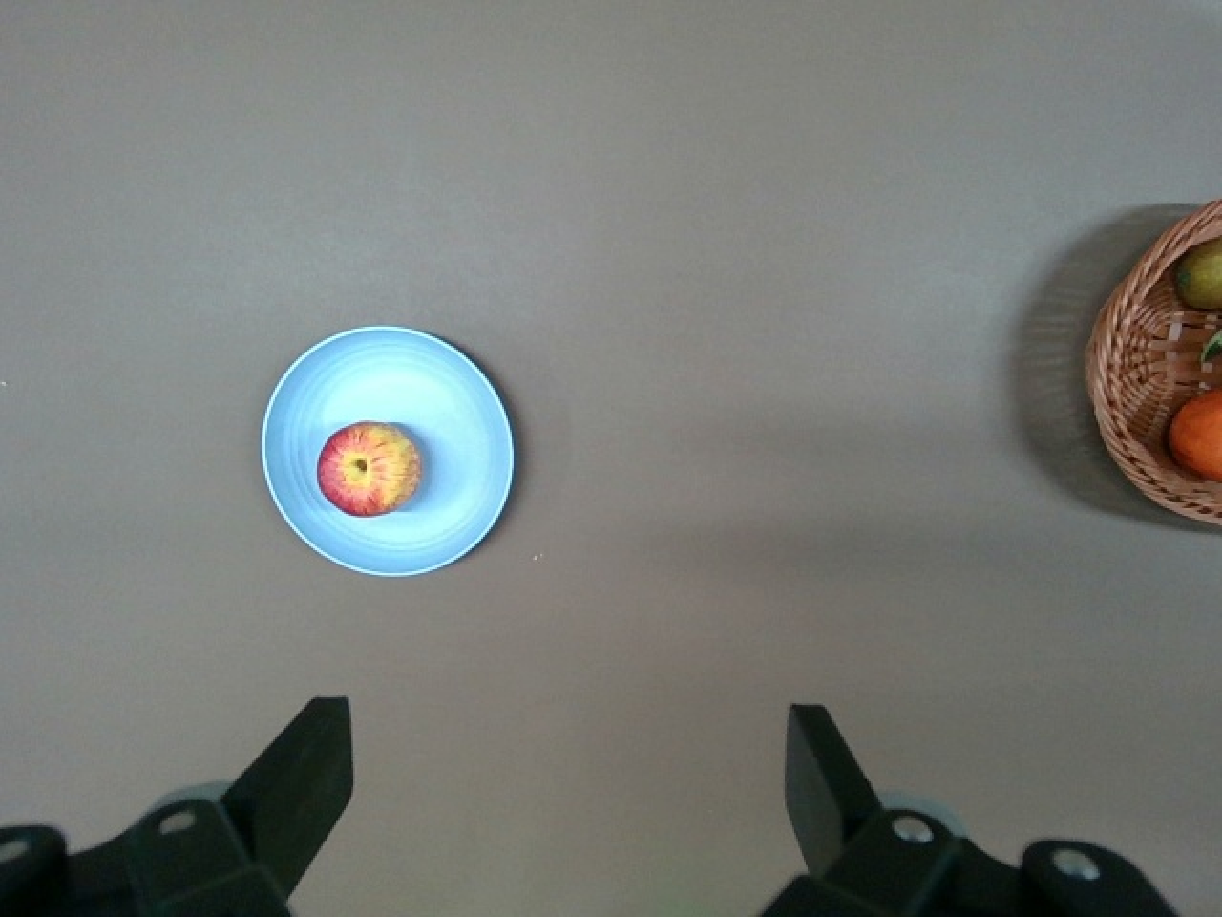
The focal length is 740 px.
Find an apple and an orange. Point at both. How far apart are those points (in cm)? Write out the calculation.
Apple: at (367, 459), depth ~ 54.5 cm
Orange: at (1194, 438), depth ~ 55.2 cm
Offset across the image ~ 61.9 cm
Depth offset = 55.2 - 54.5 = 0.7 cm
Total distance = sqrt(offset across the image**2 + depth offset**2) = sqrt(61.9**2 + 0.7**2) = 61.9 cm
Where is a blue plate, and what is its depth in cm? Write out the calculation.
Position in the image: (401, 377)
Edges: (262, 451), (512, 451)
Span in the image = 512 - 262 = 250 px
Actual span ~ 19.9 cm
Distance = focal length * actual span / span in the image = 740 * 19.9 / 250 = 58.9 cm
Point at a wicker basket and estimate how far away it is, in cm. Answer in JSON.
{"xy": [1142, 354], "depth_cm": 57.7}
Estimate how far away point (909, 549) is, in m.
0.620
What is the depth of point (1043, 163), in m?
0.570
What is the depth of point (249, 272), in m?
0.582
